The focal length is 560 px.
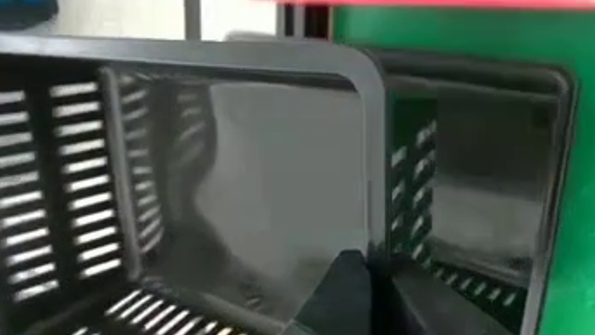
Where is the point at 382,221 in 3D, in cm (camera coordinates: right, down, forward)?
(1.5, 0.9, 9.6)

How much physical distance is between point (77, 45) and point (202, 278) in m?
0.102

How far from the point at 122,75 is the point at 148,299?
8.9 centimetres

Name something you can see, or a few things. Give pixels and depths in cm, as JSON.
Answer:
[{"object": "lifted black basket", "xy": [155, 216], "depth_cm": 22.3}]

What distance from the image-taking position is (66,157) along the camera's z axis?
0.702 feet

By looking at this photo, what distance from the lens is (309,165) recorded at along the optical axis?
165mm

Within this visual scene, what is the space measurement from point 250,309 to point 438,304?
13.6 centimetres

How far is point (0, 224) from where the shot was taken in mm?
203

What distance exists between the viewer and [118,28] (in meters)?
1.858

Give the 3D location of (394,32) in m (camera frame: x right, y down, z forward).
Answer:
(0.046, -0.064, 0.265)

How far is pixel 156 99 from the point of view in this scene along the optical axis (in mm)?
200

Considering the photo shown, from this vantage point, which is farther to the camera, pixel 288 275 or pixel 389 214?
pixel 288 275

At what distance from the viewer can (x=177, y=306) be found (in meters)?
0.224

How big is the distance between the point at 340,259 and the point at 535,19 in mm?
167

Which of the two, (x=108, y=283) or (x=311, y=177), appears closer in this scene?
(x=311, y=177)

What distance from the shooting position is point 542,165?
219 millimetres

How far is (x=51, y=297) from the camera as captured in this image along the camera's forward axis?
0.220 m

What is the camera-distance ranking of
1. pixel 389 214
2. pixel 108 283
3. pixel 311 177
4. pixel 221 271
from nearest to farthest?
1. pixel 389 214
2. pixel 311 177
3. pixel 221 271
4. pixel 108 283
